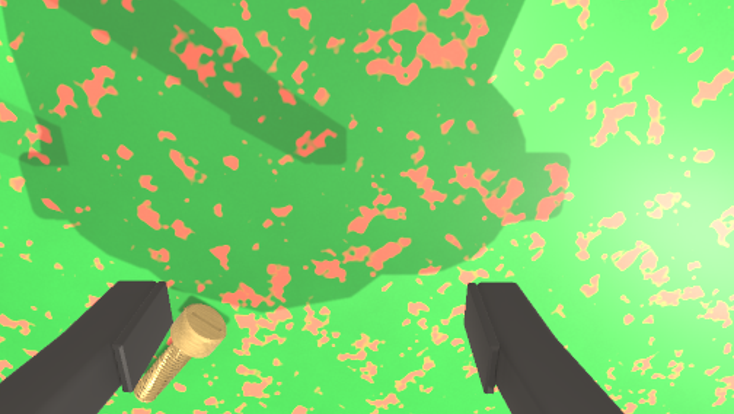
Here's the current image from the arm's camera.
(1) Now find how far the point at (305,251) is from the bolt at (188,341).
(A) 20.1 cm
(B) 43.5 cm
(C) 9.3 cm
(D) 4.3 cm
Solution: D
(2) Which sits further from the lens, the point at (114,63) or the point at (261,231)?
(A) the point at (261,231)
(B) the point at (114,63)
Solution: A
(3) Identify the one closer to the camera: the bolt at (188,341) or the point at (322,2).
(A) the point at (322,2)
(B) the bolt at (188,341)
Solution: A
(4) Would you say the point at (179,389) lies more than 30 cm from where the camera is?
(A) Yes
(B) No
Solution: B
